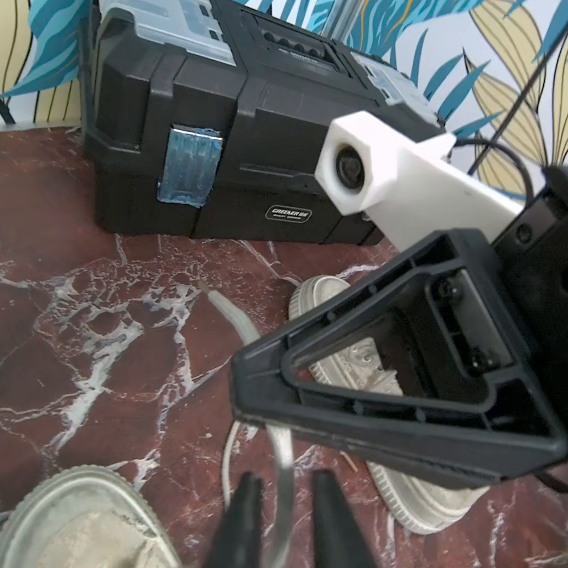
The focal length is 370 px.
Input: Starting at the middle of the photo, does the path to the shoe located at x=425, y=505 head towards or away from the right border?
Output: towards
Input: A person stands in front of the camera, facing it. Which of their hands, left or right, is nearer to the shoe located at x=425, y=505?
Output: left
